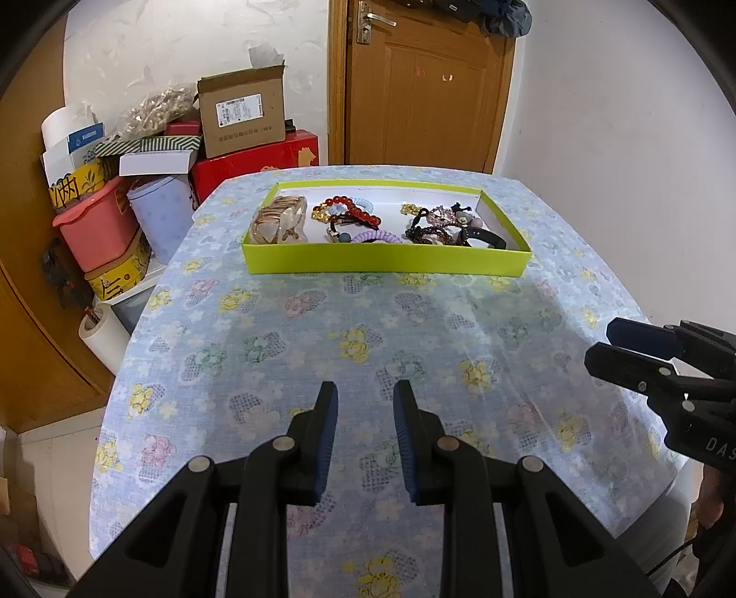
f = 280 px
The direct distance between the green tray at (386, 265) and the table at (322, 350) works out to 10 centimetres.
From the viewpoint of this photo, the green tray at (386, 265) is 25 centimetres away.
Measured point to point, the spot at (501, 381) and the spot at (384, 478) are 11 centimetres apart.
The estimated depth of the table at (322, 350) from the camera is 20 centimetres.
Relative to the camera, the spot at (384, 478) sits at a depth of 14 centimetres.
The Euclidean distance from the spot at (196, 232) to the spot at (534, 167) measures 148 centimetres.
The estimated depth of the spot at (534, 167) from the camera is 110 centimetres.
